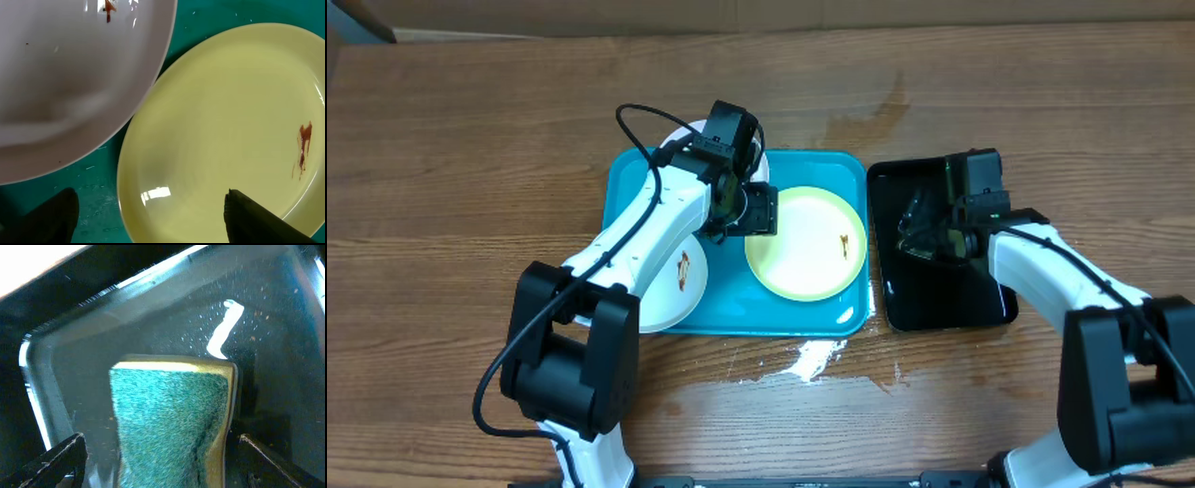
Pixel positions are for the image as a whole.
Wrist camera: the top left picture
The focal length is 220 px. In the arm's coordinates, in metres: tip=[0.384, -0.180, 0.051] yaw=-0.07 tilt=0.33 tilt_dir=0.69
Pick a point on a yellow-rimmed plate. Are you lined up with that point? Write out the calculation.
Yellow-rimmed plate: pixel (231, 121)
Going straight down, the gripper lands at: (133, 157)
Gap right in the image: about 0.072 m
Gap up in the image: about 0.019 m
Image right, in the arm's axes = (cos(yaw), sin(yaw)) = (cos(-0.07), sin(-0.07)) = (0.998, -0.070)
Image up, in the arm's axes = (-sin(yaw), cos(yaw)) = (0.070, 0.998)
Move = gap right * image right + gap up * image up = 0.072 * (0.998, -0.070) + 0.019 * (0.070, 0.998) = (0.073, 0.014) m
New position = tip + move = (0.384, -0.180) + (0.073, 0.014) = (0.457, -0.166) m
Distance to move = sqrt(0.073^2 + 0.014^2) = 0.074 m
Lined up (within 0.02 m)? 0.074 >= 0.02, so no
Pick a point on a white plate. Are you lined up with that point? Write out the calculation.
White plate: pixel (35, 80)
Going straight down, the gripper lands at: (133, 157)
Gap right in the image: about -0.053 m
Gap up in the image: about 0.048 m
Image right, in the arm's axes = (cos(yaw), sin(yaw)) = (cos(-0.07), sin(-0.07)) = (0.998, -0.070)
Image up, in the arm's axes = (-sin(yaw), cos(yaw)) = (0.070, 0.998)
Move = gap right * image right + gap up * image up = -0.053 * (0.998, -0.070) + 0.048 * (0.070, 0.998) = (-0.050, 0.052) m
New position = tip + move = (0.384, -0.180) + (-0.050, 0.052) = (0.334, -0.128) m
Distance to move = sqrt((-0.050)^2 + 0.052^2) = 0.072 m
Lined up (within 0.02 m)? 0.072 >= 0.02, so no
